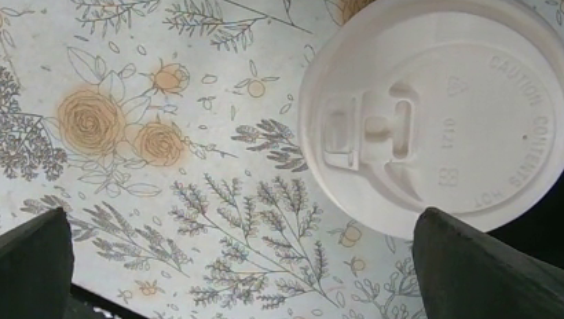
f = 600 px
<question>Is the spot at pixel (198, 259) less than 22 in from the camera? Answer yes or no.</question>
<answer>yes</answer>
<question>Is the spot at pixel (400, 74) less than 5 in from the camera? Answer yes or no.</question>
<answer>no</answer>
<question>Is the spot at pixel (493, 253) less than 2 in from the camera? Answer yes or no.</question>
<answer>no</answer>
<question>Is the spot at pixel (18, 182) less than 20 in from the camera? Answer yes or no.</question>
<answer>yes</answer>
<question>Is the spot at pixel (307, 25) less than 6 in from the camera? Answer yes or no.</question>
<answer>no</answer>
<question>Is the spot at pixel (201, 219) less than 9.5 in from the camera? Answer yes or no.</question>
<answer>no</answer>
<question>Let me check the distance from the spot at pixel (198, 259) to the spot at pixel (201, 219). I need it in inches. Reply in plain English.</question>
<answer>Best guess: 1.1 in.</answer>
